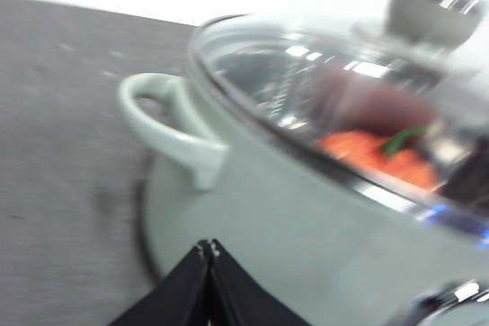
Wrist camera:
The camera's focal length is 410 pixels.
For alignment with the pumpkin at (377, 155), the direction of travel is right.
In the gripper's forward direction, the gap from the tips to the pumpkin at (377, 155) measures 12.7 cm.
